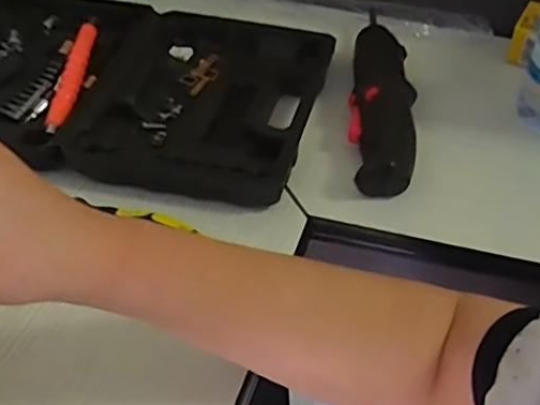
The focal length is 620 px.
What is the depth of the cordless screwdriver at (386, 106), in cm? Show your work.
Edges: (373, 14), (370, 199)
True size parallel to the image plane ≈ 15.2 cm
Size in pixels = √((373 − 370)² + (199 − 14)²) = 185 px
Depth = focal length × true size ÷ size in pixels = 620 × 15.2 ÷ 185 = 50.9 cm
